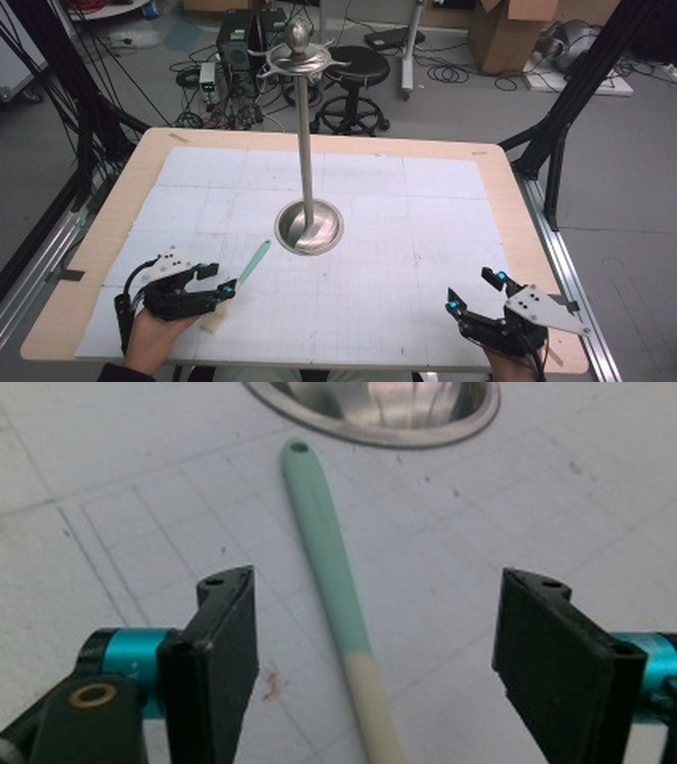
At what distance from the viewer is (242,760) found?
0.423 feet

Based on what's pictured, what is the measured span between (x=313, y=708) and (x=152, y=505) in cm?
9.8

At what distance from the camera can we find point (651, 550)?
212 millimetres

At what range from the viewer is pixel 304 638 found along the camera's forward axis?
0.511 ft

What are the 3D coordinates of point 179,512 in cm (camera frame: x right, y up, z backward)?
(-5.9, 2.3, -18.1)

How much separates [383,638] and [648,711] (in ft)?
0.305

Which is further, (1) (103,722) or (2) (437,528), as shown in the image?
(2) (437,528)

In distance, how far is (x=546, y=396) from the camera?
28.5cm

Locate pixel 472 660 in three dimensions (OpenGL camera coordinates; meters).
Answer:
(0.045, -0.029, -0.162)

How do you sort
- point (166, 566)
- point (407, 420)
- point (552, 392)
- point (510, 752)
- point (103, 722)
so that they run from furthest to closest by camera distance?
point (552, 392) > point (407, 420) > point (166, 566) > point (510, 752) > point (103, 722)

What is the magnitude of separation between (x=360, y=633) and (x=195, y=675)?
3.80 inches

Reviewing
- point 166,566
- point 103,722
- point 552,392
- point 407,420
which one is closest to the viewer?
point 103,722

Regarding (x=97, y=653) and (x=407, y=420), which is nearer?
(x=97, y=653)

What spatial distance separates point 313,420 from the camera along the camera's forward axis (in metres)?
0.226

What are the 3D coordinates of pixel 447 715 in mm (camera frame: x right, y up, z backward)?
(33, -44, -147)

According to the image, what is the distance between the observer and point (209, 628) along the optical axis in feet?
0.239

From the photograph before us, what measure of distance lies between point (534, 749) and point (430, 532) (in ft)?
0.292

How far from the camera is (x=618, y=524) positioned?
0.220 metres

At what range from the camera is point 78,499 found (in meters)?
0.177

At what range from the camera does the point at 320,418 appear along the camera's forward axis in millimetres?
227

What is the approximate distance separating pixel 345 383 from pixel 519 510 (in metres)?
0.106
